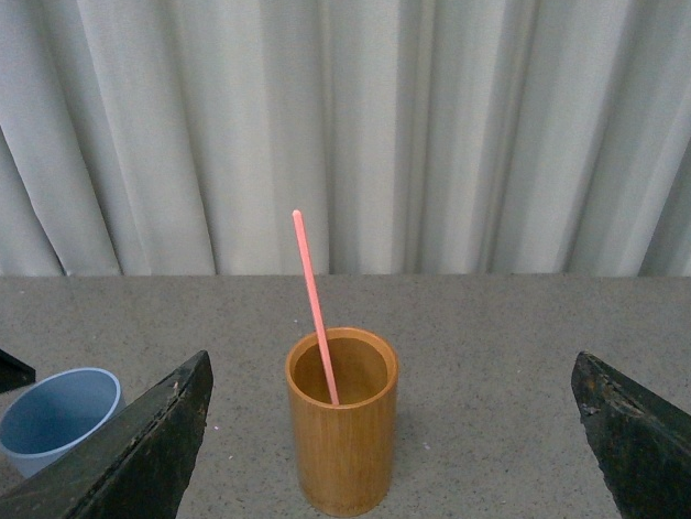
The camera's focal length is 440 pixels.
Judging by eye, the surface at x=512, y=187 is 64.3 cm from the camera.
The surface at x=352, y=207 lies at roughly 63.4 cm from the camera.
The distance of the surface at x=512, y=187 from the surface at x=683, y=442 is about 61.8 cm.
Along the camera's viewing axis, the surface at x=484, y=85 is 53.4 cm out.
The surface at x=149, y=505 lies at roughly 7.5 cm from the camera.
Measured from the camera, the surface at x=138, y=218 is 59.9 cm away.
